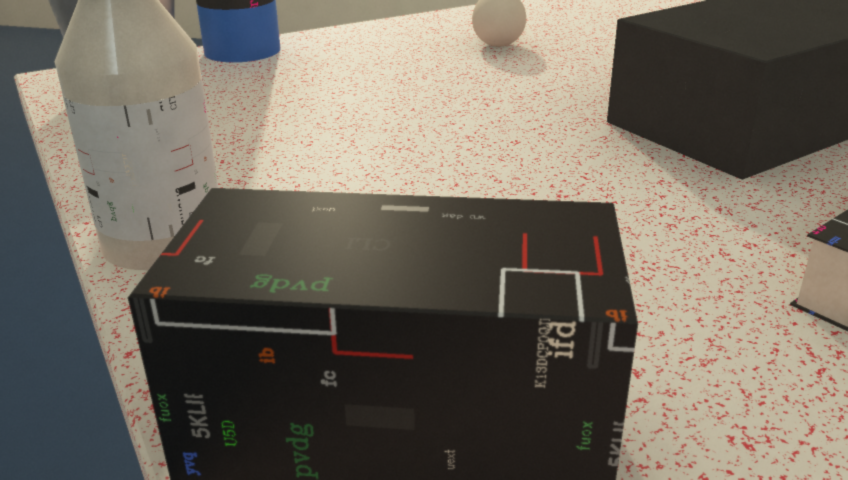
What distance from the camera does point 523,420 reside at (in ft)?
0.700

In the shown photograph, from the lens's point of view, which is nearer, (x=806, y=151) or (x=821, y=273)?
(x=821, y=273)

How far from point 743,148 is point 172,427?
0.322 meters

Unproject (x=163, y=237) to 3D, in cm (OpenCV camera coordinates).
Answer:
(-11.3, -0.1, 35.2)

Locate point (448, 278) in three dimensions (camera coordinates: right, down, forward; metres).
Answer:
(0.006, 0.010, 0.212)

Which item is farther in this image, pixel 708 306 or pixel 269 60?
pixel 269 60

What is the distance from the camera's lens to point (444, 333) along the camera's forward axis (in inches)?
7.96

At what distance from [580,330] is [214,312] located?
9.2 cm

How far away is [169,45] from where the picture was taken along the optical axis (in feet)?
1.069

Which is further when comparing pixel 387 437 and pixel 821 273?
pixel 821 273

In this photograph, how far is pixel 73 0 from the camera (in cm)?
49.8

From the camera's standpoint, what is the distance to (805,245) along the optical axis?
369mm

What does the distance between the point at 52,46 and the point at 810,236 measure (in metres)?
3.646

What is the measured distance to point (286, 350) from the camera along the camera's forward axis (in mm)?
211

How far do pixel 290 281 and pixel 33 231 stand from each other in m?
2.029

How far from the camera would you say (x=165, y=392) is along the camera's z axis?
223mm

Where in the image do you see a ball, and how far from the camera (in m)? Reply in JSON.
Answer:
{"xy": [499, 21], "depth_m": 0.618}

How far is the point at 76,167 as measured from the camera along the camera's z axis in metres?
0.455
